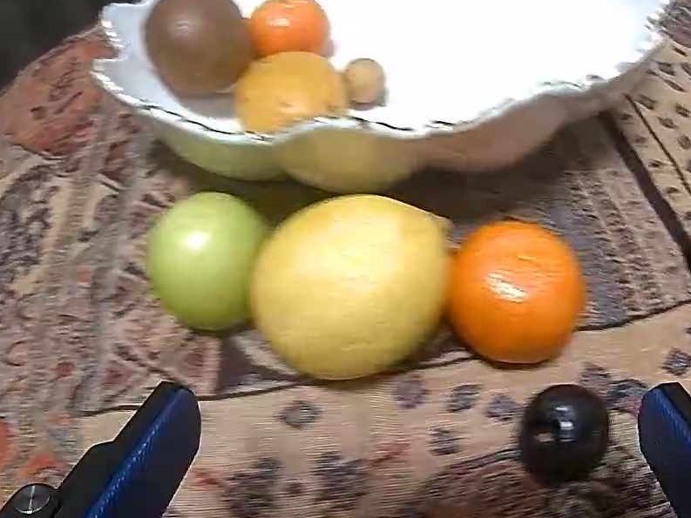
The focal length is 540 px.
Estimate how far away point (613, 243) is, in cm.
20.1
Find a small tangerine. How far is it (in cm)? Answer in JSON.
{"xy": [287, 24], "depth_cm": 25.4}
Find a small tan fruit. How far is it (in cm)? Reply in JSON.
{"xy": [362, 80], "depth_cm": 23.9}
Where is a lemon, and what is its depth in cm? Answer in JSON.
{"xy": [348, 285], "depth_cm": 14.4}
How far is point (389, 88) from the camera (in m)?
0.262
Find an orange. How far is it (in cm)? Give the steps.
Position in the image: (514, 292)
Opposite edges: (509, 365), (523, 222)
Apparent span = √((523 - 509)² + (365 - 222)²) = 144 px
Physical span ≈ 4.5 cm
Distance from the camera = focal length · physical span / apparent span = 540 · 4.5 / 144 = 16.9 cm
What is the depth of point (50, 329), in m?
0.186
